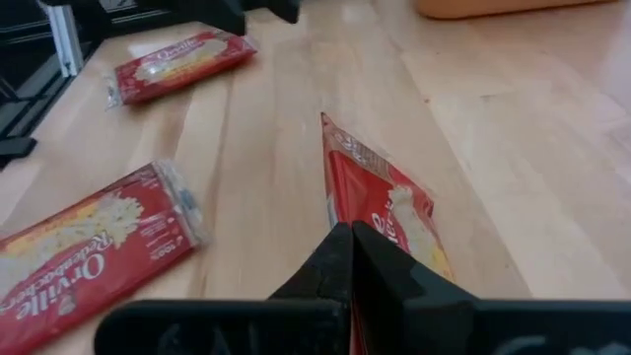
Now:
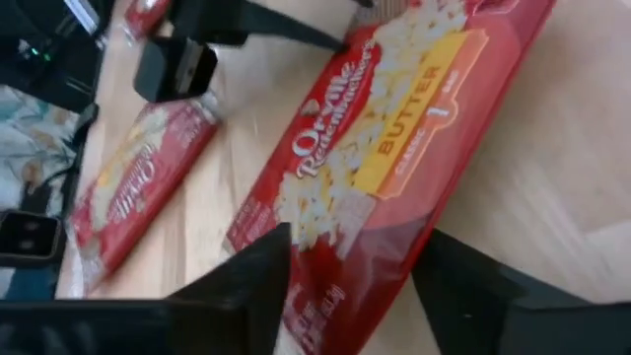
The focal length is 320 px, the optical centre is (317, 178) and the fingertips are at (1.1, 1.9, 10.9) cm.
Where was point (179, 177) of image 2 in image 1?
[137, 286]
